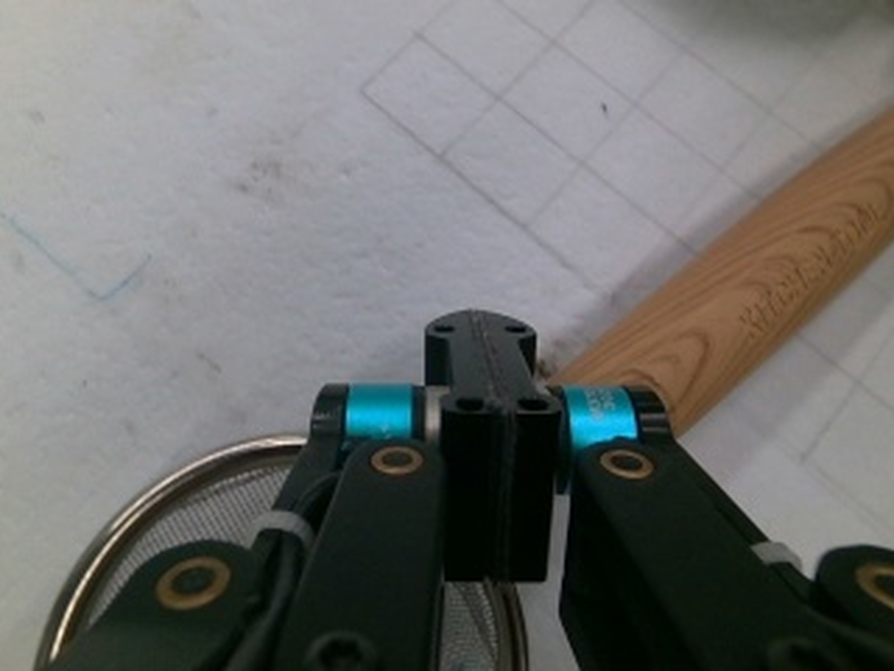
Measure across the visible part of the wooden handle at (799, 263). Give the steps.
Real size ≈ 2.2 cm
Edges: (755, 211), (829, 298)
Size in pixels = √((829 - 755)² + (298 - 211)²) = 114 px
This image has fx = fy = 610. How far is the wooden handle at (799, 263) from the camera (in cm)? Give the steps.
Depth = focal length × real size / size in pixels = 610 × 2.2 / 114 = 11.8 cm
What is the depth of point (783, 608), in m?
0.049
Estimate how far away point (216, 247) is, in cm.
12.5
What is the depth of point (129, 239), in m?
0.125
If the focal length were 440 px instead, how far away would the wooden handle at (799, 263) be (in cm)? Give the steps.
Depth = focal length × real size / size in pixels = 440 × 2.2 / 114 = 8.5 cm
